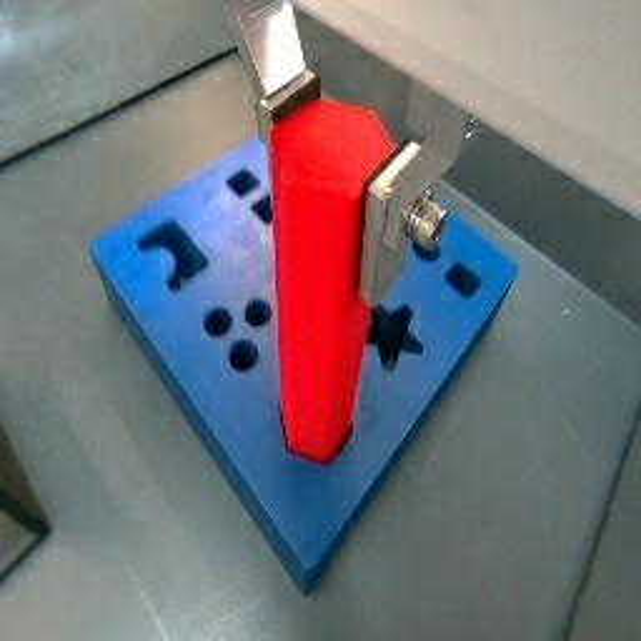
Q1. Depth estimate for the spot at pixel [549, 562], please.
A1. 24.6 cm

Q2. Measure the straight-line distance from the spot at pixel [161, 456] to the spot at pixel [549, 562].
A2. 25.8 cm

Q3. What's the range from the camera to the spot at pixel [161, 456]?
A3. 26.3 cm

